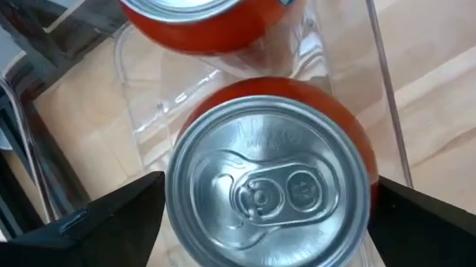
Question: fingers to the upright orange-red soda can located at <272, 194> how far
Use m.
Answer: 0.026m

